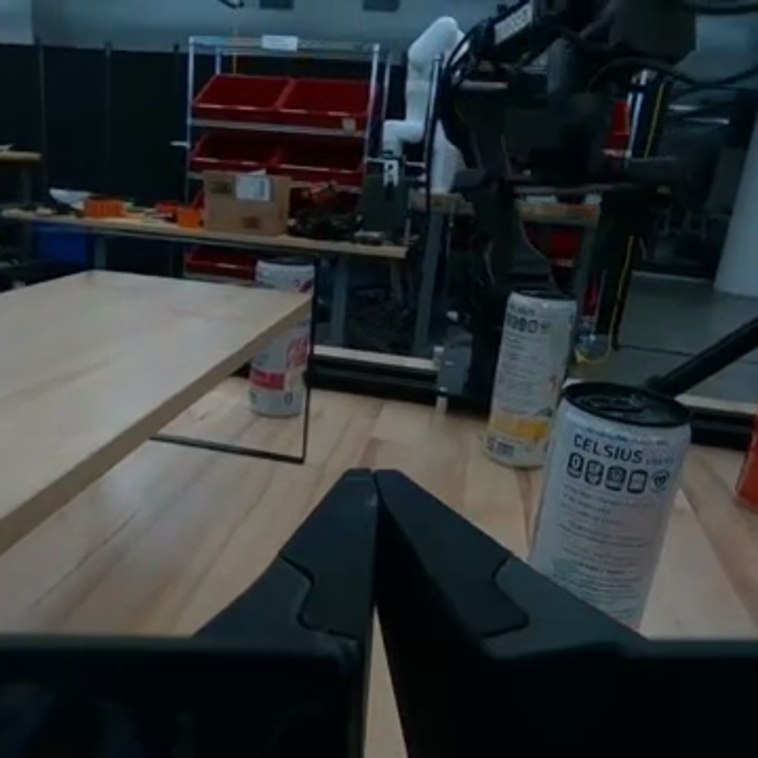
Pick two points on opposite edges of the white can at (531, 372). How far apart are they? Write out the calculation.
True span ≈ 15.2 cm
Edges: (514, 466), (545, 298)
Span in pixels = sqrt((545 - 514)^2 + (466 - 298)^2) = 171 px
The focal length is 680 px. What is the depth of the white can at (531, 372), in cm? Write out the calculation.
Distance from the camera = focal length * true span / span in pixels = 680 * 15.2 / 171 = 60.4 cm
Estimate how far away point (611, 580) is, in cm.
30.7
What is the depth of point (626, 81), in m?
0.524
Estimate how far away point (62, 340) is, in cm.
37.9
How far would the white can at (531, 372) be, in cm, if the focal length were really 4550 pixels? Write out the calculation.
Distance from the camera = focal length * true span / span in pixels = 4550 * 15.2 / 171 = 404.4 cm
